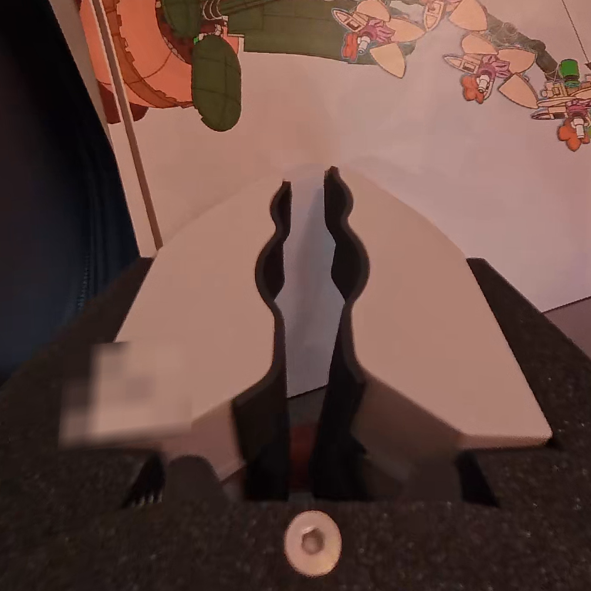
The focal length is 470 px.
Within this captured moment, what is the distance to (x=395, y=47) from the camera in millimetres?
142

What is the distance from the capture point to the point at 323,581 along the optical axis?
0.052 meters

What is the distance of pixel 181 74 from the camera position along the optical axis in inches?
5.67

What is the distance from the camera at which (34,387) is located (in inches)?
2.91

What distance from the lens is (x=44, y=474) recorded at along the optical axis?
0.213ft

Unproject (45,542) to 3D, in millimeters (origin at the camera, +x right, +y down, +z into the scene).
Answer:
(-27, 26, 59)

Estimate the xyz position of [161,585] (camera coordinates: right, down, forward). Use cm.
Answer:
(-1.3, 2.7, 5.2)

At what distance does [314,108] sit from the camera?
14.3cm

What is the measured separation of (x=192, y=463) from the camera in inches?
2.54

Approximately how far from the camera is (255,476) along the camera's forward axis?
0.143 metres

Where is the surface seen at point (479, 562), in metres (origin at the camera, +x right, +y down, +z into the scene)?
(0.019, 0.026, 0.053)

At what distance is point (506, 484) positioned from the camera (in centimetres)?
6.2
